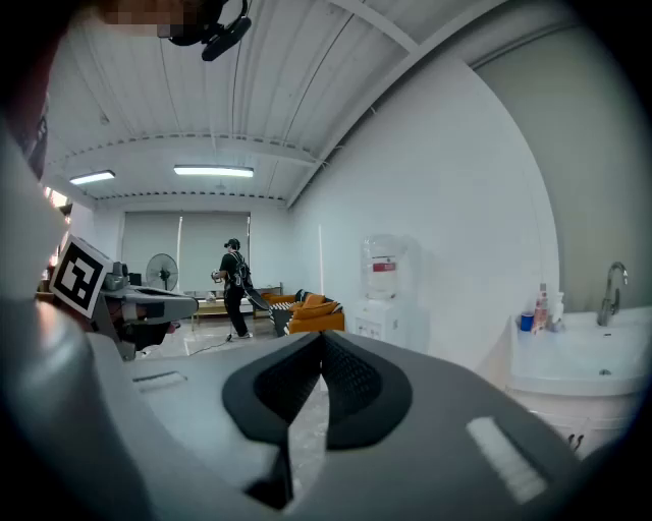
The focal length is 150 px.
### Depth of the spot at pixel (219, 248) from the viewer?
3485 millimeters

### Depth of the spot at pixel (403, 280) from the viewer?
1188 millimeters

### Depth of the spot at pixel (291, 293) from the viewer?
3813 millimeters

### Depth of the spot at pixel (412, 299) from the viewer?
1113 millimeters

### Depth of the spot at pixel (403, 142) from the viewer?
1094 millimeters

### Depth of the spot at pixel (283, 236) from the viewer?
4046 millimeters

